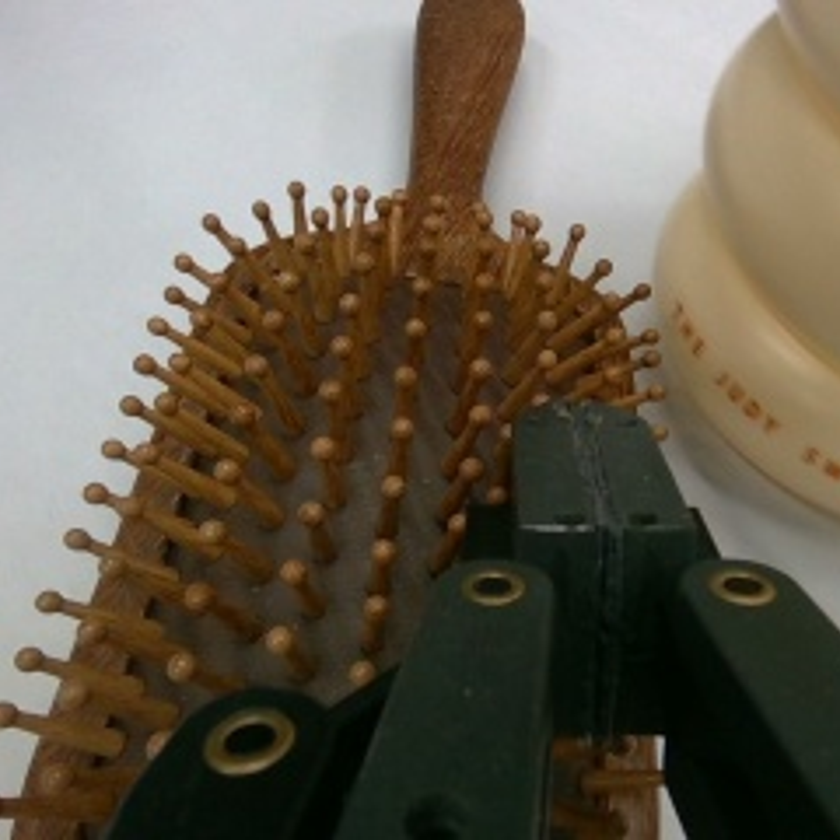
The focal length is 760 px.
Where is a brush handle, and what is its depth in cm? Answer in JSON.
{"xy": [463, 103], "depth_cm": 18.4}
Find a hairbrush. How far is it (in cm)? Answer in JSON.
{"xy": [379, 330], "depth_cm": 12.8}
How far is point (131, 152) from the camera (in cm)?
18.4
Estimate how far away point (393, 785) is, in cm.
4.9
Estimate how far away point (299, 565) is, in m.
0.095
